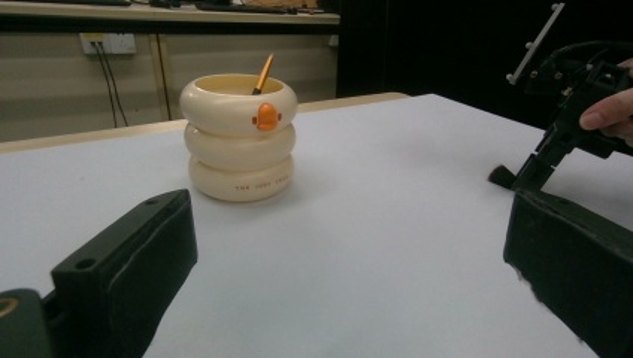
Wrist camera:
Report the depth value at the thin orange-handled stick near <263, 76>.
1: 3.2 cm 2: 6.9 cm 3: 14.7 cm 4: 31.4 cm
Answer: 4
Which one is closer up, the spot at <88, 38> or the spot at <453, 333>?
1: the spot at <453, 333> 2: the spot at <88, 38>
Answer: 1
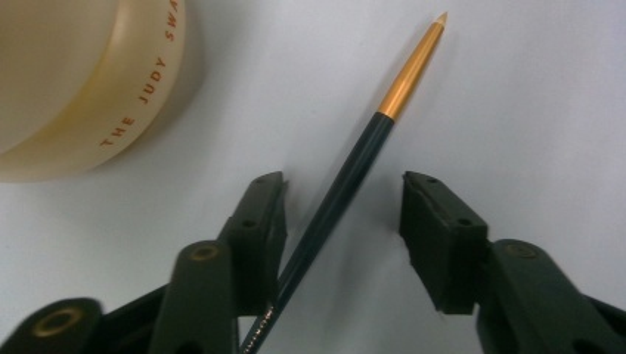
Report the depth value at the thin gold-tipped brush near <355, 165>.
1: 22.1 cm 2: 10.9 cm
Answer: 2
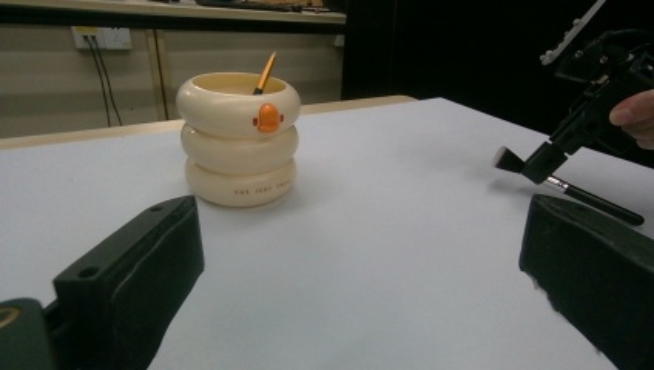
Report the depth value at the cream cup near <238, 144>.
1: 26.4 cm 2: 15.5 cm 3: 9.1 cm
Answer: 1
